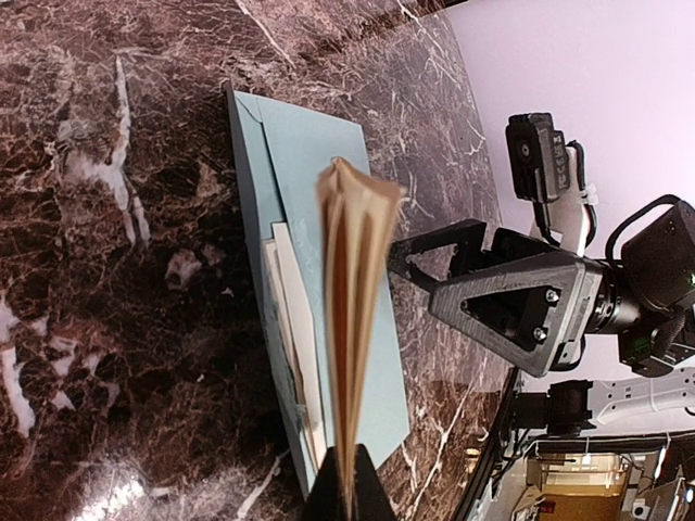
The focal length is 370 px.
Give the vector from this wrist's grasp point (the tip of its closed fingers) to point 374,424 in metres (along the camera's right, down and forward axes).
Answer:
(0.020, 0.047, 0.124)

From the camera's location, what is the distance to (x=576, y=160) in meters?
0.185

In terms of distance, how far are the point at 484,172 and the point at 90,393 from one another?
0.586 meters

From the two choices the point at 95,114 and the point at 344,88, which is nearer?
the point at 95,114

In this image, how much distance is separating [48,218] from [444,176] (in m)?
0.360

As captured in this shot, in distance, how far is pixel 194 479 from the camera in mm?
116

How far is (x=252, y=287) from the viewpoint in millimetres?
153

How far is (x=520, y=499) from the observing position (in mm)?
690

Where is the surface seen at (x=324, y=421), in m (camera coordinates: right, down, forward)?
(-0.007, 0.080, 0.175)

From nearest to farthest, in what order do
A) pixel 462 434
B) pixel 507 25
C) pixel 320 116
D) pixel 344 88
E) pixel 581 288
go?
pixel 581 288 → pixel 320 116 → pixel 344 88 → pixel 462 434 → pixel 507 25

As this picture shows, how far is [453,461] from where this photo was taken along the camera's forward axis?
33.1cm

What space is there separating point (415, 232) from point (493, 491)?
1.481ft

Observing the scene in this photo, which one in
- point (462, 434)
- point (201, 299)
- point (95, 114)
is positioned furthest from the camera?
point (462, 434)

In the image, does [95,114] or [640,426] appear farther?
[640,426]

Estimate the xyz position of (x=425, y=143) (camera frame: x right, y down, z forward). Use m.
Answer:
(0.083, -0.113, 0.340)

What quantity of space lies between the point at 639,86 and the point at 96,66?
2.553 ft

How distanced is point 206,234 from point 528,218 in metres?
0.649

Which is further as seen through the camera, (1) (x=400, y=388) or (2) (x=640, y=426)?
(2) (x=640, y=426)

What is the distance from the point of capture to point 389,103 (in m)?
0.286

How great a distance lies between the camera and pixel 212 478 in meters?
0.123

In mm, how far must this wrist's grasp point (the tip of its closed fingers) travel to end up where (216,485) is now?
68

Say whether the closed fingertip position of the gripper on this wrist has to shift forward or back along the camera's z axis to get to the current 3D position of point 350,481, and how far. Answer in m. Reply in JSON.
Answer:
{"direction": "back", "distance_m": 0.020}

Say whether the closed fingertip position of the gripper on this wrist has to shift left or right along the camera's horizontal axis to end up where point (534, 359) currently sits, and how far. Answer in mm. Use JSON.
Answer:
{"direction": "right", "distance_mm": 100}

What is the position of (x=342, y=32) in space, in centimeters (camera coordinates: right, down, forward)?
(0.3, -17.0, 24.0)

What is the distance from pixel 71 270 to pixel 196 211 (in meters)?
0.054

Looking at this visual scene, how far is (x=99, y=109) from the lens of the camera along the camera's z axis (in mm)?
101

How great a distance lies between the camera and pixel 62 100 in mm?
90
